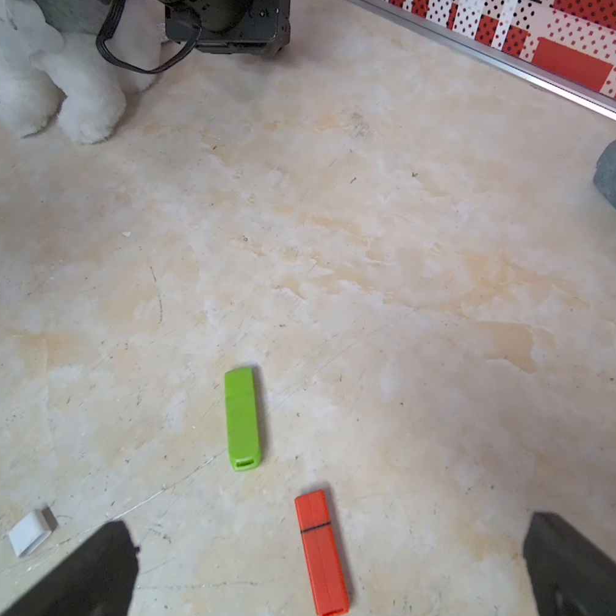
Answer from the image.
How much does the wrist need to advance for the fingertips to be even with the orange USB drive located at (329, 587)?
6.7 cm more.

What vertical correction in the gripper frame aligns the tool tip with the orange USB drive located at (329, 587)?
Go 12.0 cm down.

